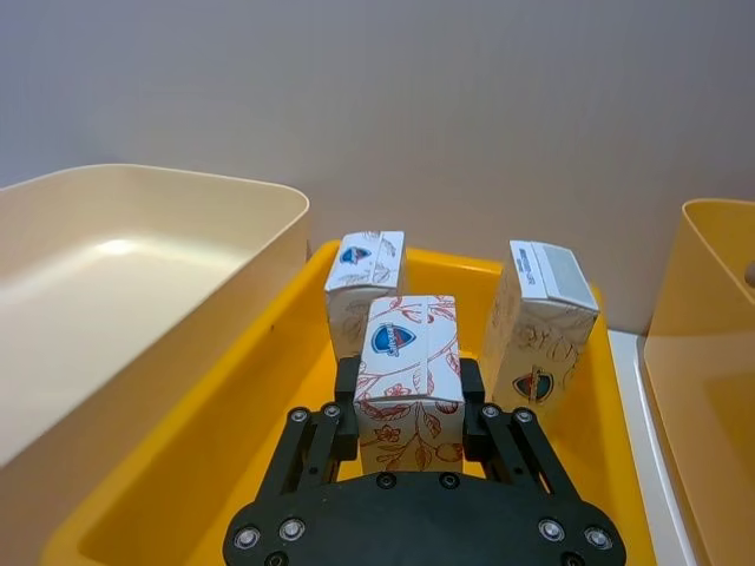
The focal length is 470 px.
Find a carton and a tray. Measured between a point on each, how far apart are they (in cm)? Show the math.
Carton: pixel (407, 400), depth ≈ 14.9 cm
Tray: pixel (161, 512), depth ≈ 17.5 cm
Offset in the image plane ≈ 10.5 cm
Depth offset = 17.5 - 14.9 = 2.6 cm
Distance = √(offset in the image plane² + depth offset²) = √(10.5² + 2.6²) = 10.8 cm
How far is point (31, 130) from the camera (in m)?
0.458
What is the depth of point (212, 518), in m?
0.214
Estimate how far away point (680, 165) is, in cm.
30.1
